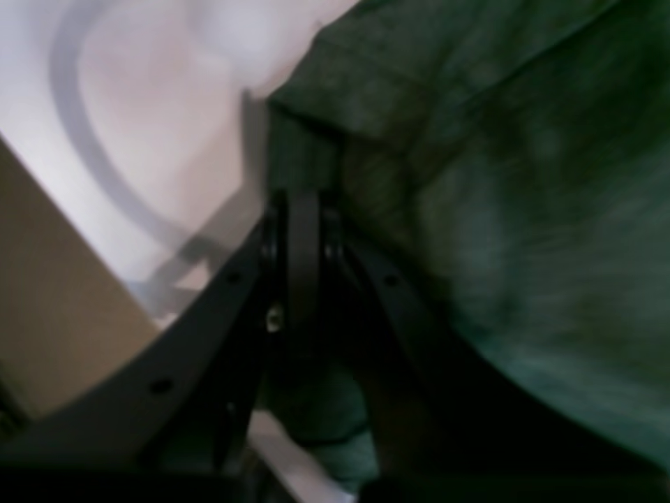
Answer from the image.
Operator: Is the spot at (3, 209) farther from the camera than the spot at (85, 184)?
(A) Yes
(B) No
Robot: A
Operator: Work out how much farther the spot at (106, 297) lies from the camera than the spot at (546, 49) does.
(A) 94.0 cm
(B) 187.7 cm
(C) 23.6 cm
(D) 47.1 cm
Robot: A
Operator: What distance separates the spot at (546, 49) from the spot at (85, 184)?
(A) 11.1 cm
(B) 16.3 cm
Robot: B
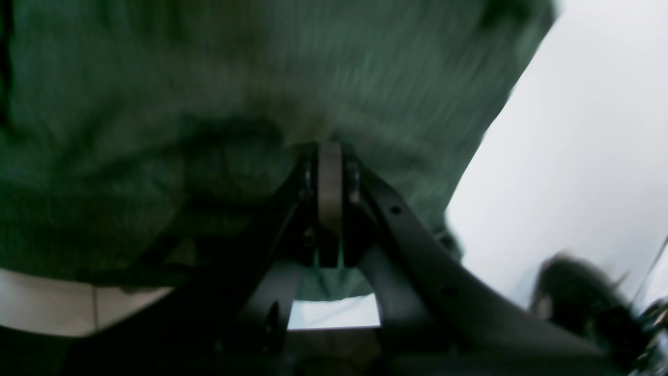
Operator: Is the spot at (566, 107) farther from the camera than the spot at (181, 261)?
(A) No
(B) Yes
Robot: B
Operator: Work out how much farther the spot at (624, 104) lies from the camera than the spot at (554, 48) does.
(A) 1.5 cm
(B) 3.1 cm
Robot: B
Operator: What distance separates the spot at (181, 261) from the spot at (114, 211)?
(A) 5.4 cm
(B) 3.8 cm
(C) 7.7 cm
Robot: B
